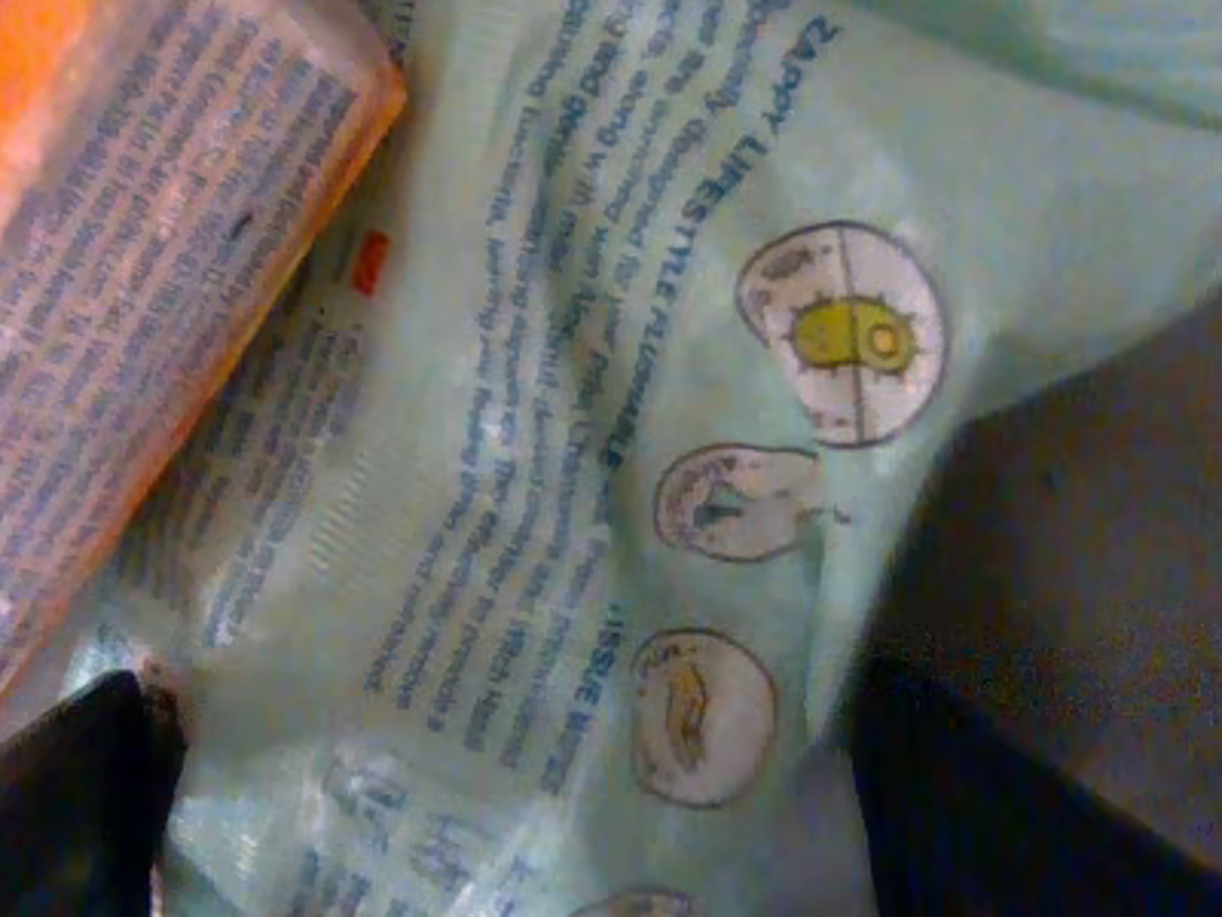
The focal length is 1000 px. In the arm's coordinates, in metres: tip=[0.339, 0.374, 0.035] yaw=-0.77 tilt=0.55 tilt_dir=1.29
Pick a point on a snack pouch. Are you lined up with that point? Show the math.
Snack pouch: at (132, 136)
Spot straight below the gripper: (501, 722)
Error right in the image ≈ -0.018 m
Error up in the image ≈ 0.050 m
Image right, in the arm's axes = (cos(yaw), sin(yaw)) = (cos(-0.77), sin(-0.77)) = (0.718, -0.696)
Image up, in the arm's axes = (-sin(yaw), cos(yaw)) = (0.696, 0.718)
Move = error right * image right + error up * image up = -0.018 * (0.718, -0.696) + 0.050 * (0.696, 0.718) = (0.022, 0.048) m
Goal = tip + move = (0.339, 0.374) + (0.022, 0.048) = (0.361, 0.422) m
Distance to move = sqrt(0.022^2 + 0.048^2) = 0.053 m
Lined up (within 0.02 m)? 0.053 >= 0.02, so no
